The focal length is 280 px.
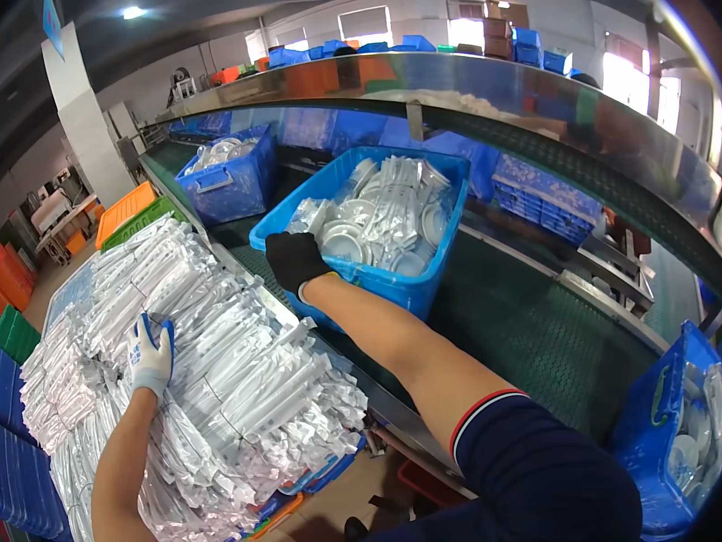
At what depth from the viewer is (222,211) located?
3.602 ft

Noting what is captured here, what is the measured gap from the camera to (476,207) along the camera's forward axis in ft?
3.257

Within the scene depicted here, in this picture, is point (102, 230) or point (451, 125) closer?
point (451, 125)

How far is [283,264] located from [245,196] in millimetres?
795

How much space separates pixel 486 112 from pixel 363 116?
0.569m

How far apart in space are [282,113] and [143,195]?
913mm

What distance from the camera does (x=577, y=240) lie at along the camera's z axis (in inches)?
28.52

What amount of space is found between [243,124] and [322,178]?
1.475m

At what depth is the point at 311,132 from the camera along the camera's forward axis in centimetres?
125.1

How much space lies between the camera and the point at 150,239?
616mm

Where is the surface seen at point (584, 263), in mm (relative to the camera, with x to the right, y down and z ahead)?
(1037, -49, 968)

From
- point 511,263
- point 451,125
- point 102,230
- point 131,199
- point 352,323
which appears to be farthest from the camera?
point 131,199

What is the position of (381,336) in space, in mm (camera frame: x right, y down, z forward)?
(24, 75, 312)

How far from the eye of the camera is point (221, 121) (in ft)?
5.883

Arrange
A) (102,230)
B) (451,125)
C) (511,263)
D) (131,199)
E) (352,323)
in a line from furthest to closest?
1. (131,199)
2. (102,230)
3. (511,263)
4. (451,125)
5. (352,323)

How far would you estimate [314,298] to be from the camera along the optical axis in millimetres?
392

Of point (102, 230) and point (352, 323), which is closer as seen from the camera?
point (352, 323)

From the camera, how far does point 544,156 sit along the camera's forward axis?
14.84 inches

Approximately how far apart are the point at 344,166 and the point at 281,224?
0.327 meters

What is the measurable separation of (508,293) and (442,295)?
7.89 inches

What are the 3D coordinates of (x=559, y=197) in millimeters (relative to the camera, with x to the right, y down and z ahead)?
(523, -198, 570)

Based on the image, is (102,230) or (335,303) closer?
(335,303)

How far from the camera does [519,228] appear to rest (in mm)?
886
